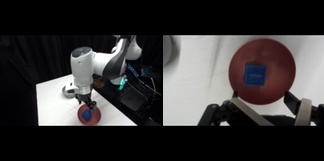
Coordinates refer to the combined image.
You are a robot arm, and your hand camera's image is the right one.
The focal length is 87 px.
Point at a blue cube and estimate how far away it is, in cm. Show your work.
Location: (255, 75)
Endpoints: (253, 85), (256, 65)
Span in pixels = sqrt((256 - 253)^2 + (85 - 65)^2) = 20 px
True span ≈ 5.9 cm
Distance from the camera = focal length * true span / span in pixels = 87 * 5.9 / 20 = 25.7 cm
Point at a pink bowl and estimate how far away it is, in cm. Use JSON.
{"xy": [281, 57], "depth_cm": 24.3}
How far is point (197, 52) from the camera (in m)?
0.268
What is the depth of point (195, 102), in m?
0.311
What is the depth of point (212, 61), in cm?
27.6
